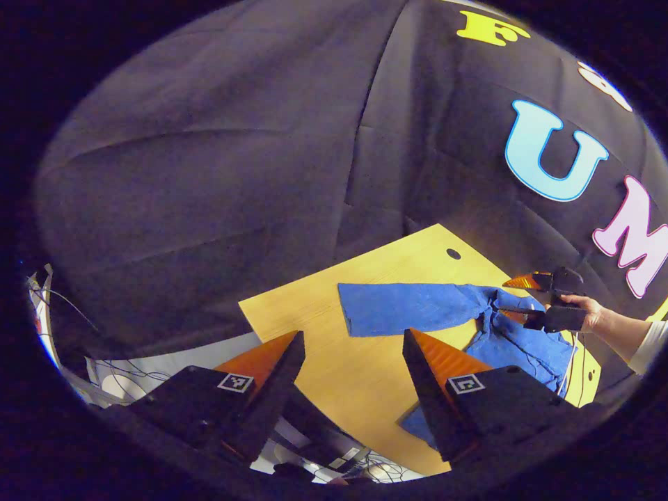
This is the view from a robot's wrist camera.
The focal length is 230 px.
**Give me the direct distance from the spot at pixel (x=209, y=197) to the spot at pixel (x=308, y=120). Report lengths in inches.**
about 14.1 inches

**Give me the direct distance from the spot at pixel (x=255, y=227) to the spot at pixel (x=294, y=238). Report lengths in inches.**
about 6.2 inches

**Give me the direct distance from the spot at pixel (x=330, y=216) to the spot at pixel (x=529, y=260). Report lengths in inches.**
about 27.4 inches

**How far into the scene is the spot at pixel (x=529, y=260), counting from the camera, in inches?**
about 19.3 inches

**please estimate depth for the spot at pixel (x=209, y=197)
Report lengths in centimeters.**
about 51.1 centimeters

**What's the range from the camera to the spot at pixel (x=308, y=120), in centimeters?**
about 52.2 centimeters

